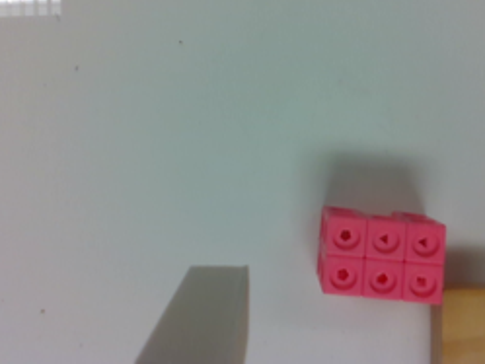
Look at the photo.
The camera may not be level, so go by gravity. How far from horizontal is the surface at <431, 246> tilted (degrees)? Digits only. 10
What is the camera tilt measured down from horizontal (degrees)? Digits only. 85
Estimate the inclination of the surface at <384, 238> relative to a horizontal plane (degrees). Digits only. 5
